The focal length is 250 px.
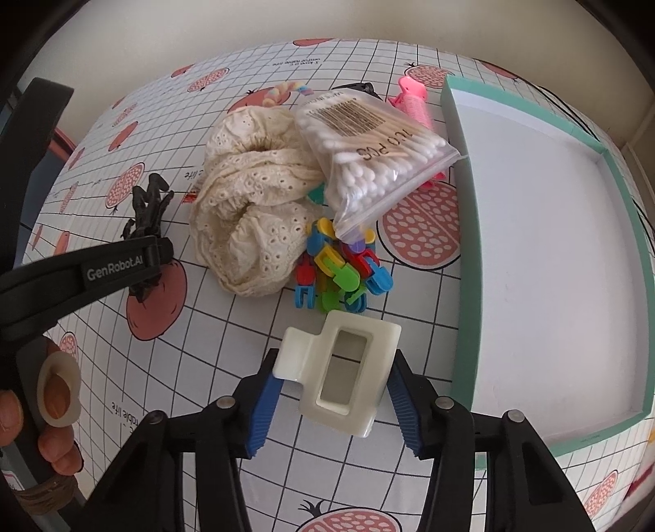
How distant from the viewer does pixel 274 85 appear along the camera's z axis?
0.687ft

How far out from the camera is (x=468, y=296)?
114mm

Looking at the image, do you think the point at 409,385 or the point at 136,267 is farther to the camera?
the point at 136,267

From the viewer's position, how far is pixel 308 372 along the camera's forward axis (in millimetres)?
101

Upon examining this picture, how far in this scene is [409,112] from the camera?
140 millimetres

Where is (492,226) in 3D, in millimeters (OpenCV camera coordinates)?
(103, -39, 134)

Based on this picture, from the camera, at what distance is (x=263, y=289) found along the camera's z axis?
0.12 meters

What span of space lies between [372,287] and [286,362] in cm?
4.9

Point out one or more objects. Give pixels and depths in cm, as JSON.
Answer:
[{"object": "teal box", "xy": [463, 229], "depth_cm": 13.0}]

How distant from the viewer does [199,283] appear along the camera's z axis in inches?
5.90

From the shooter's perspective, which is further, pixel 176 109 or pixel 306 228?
pixel 176 109

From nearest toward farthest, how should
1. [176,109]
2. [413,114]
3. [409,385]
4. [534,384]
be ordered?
[409,385] < [534,384] < [413,114] < [176,109]

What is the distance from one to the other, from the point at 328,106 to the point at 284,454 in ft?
0.62

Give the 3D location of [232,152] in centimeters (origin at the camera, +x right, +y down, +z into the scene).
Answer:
(-5.5, -7.6, 11.9)

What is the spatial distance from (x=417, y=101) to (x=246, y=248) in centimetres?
16.2

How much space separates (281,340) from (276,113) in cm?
13.2

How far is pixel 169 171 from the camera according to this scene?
190 millimetres

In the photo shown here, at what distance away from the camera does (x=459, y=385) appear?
10.5 cm
